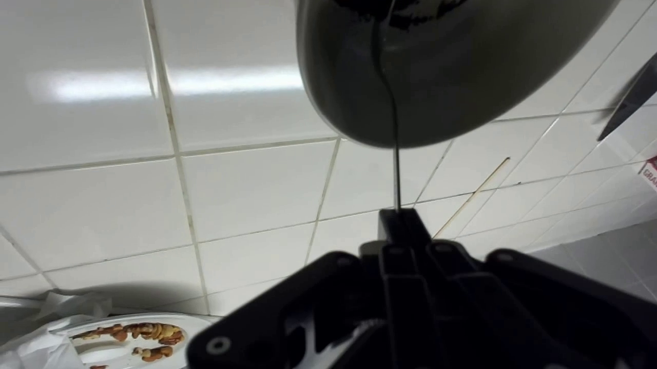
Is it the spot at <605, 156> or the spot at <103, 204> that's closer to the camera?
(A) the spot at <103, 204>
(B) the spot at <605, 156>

(A) the spot at <103, 204>

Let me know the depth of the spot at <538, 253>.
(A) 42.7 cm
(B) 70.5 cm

(B) 70.5 cm

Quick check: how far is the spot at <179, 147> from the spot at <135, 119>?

3.3 cm

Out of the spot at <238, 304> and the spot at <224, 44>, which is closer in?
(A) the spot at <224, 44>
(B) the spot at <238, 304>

(A) the spot at <224, 44>

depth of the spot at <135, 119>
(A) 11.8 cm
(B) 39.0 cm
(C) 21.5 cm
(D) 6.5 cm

(C) 21.5 cm

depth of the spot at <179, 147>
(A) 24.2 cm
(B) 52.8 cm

(A) 24.2 cm

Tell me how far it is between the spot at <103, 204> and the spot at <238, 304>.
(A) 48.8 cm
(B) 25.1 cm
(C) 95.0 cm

(B) 25.1 cm

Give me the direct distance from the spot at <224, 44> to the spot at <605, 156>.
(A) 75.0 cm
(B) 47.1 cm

(B) 47.1 cm

